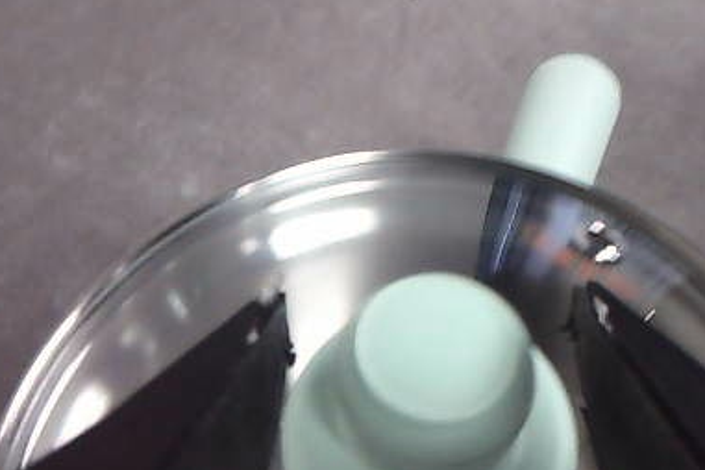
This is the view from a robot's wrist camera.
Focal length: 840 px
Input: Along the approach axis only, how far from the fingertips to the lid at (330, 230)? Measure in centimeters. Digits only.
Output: 7.5
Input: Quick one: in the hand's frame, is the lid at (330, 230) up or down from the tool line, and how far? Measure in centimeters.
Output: 2.7 down
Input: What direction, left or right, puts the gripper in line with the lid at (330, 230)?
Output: left
